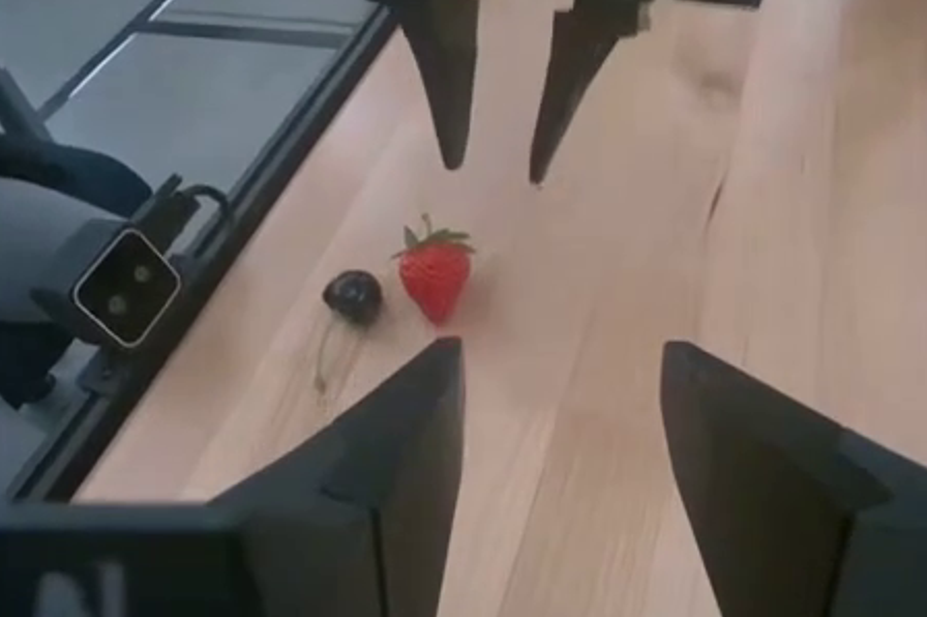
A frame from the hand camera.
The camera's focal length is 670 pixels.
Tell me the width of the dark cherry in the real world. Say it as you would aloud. Twenty-five millimetres.
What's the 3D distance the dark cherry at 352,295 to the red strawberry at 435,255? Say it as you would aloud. Forty-three millimetres.
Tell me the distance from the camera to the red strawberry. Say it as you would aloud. Two hundred ninety-five millimetres.
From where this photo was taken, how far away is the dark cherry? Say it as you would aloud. Three hundred three millimetres.
